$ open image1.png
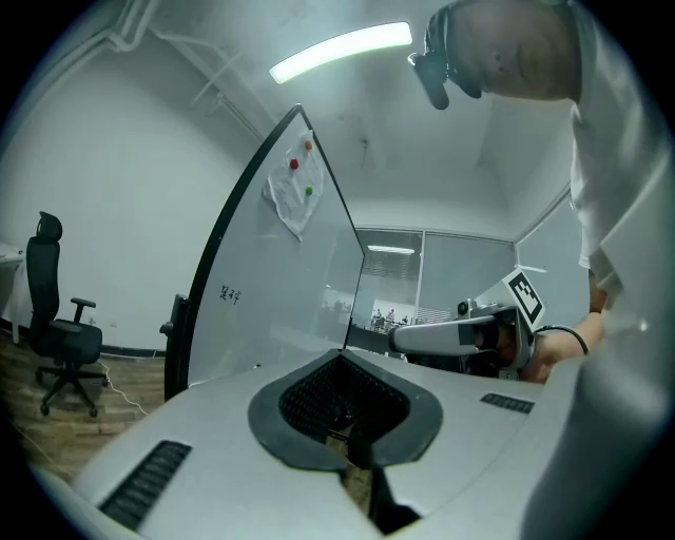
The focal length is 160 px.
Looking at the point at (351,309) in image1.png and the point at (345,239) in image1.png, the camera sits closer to the point at (345,239) in image1.png.
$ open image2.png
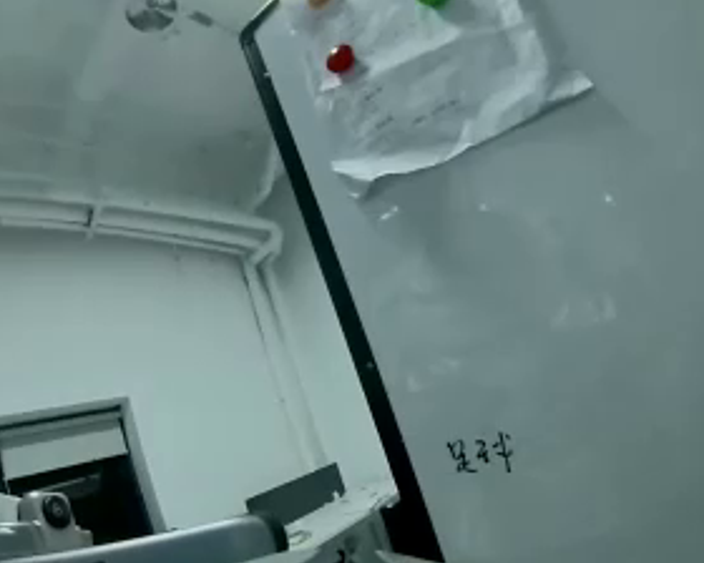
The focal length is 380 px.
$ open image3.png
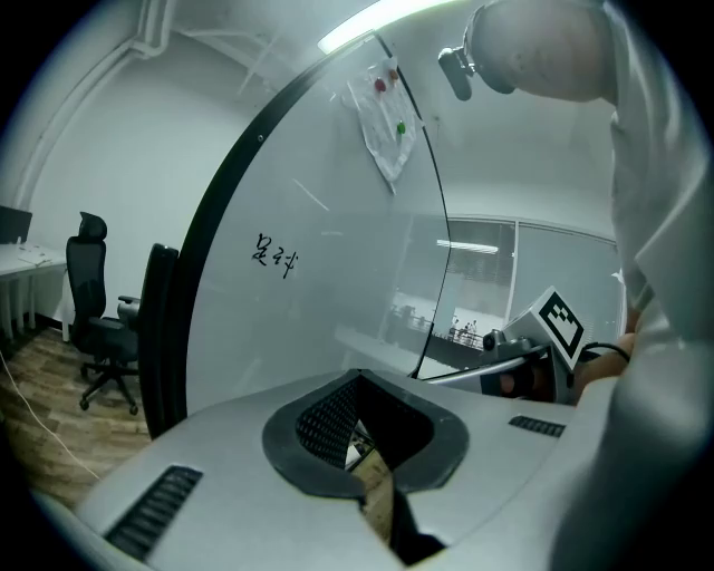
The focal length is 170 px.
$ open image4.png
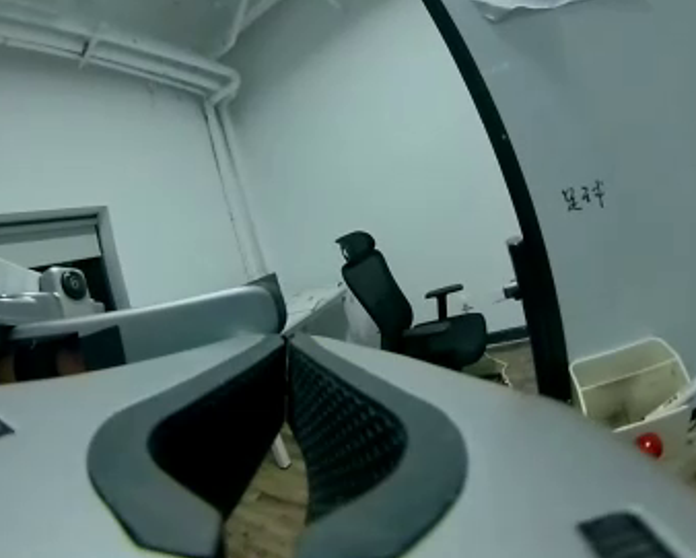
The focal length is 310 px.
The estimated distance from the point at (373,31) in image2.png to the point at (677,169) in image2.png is 280 mm.
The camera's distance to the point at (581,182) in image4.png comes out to 307 mm.
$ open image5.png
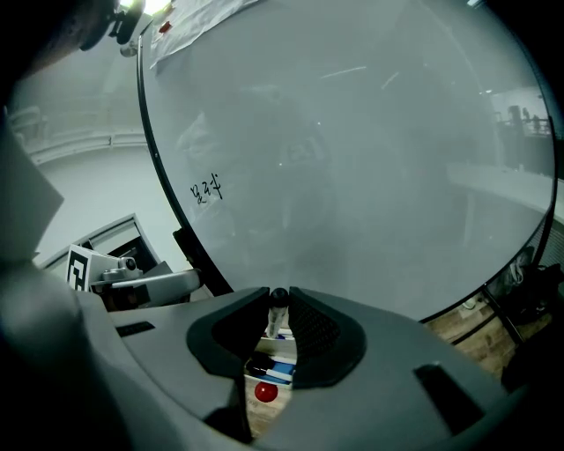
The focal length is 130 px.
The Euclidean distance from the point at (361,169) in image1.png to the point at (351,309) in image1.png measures 2552 mm.
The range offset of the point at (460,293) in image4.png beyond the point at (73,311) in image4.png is 2181 mm.
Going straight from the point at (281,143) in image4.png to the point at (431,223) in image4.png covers 1444 mm.
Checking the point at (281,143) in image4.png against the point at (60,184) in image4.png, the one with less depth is the point at (60,184) in image4.png.
